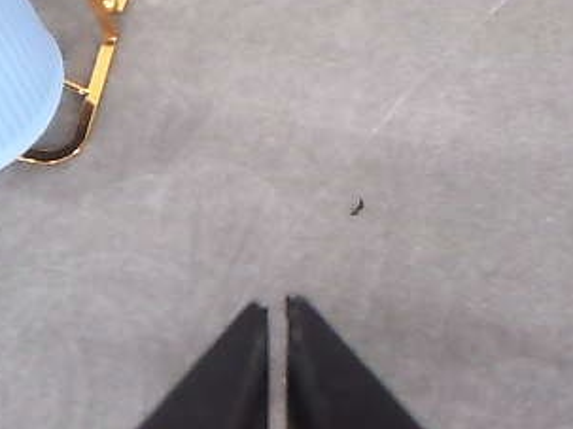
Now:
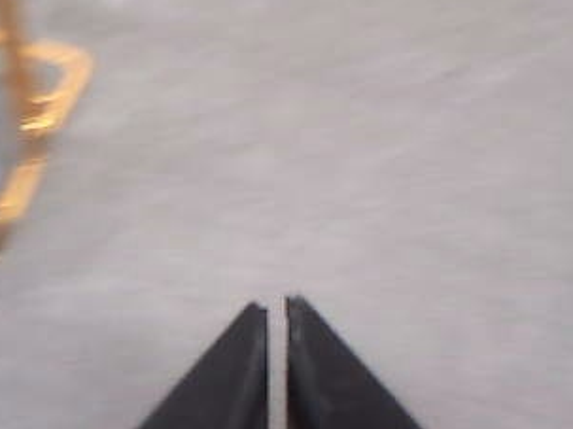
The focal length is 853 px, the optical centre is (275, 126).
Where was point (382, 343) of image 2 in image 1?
[500, 219]
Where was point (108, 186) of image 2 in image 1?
[191, 62]
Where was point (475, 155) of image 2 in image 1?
out of view
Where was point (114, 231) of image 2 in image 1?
[202, 113]
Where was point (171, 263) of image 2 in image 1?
[265, 145]
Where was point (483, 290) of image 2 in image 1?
out of view
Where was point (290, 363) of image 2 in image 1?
on the gripper
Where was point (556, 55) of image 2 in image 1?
out of view
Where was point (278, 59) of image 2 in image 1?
out of view
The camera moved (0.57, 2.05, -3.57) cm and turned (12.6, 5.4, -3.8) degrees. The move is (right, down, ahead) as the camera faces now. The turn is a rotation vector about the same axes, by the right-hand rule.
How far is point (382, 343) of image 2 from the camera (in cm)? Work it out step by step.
In image 1: (500, 219)
Lens distortion: small
Corrected for the turn = (500, 219) rotated by (-12.6, -5.4, 3.8) degrees = (412, 426)
Shift in y = 426 - 343 = 83 px
Pixels from centre = 426 - 126 = 300 px
Depth = (focal length * move down - pixels from centre * move ahead) / shift = (853 * 2.05 - 300 * (-3.57)) / 83 = (1748.65 - (-1071)) / 83 = 2819.65 / 83 = 34.0 cm
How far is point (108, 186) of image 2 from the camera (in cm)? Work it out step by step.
In image 1: (191, 62)
Lens distortion: small
Corrected for the turn = (191, 62) rotated by (-12.6, -5.4, 3.8) degrees = (106, 243)
Shift in y = 243 - 186 = 57 px
Pixels from centre = 243 - 126 = 117 px
Depth = (focal length * move down - pixels from centre * move ahead) / shift = (853 * 2.05 - 117 * (-3.57)) / 57 = (1748.65 - (-417.69)) / 57 = 2166.34 / 57 = 38.0 cm
